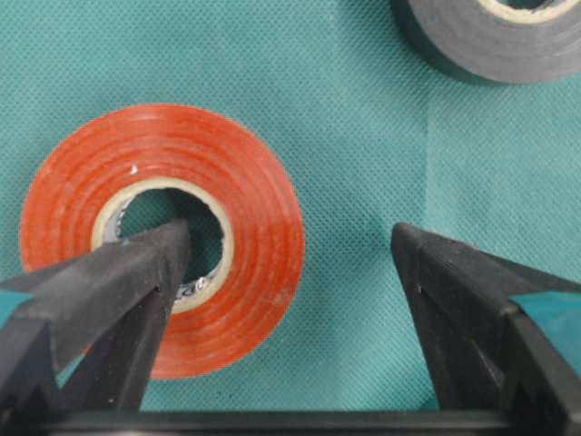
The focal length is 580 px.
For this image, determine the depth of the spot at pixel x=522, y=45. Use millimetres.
148 millimetres
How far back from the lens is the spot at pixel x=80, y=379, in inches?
5.0 inches
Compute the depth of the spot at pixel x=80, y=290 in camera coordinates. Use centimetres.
10.4 centimetres
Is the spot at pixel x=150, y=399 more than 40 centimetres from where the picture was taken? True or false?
false
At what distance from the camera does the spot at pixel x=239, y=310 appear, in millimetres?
155 millimetres
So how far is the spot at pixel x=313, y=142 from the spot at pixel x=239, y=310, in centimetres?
5.3 centimetres
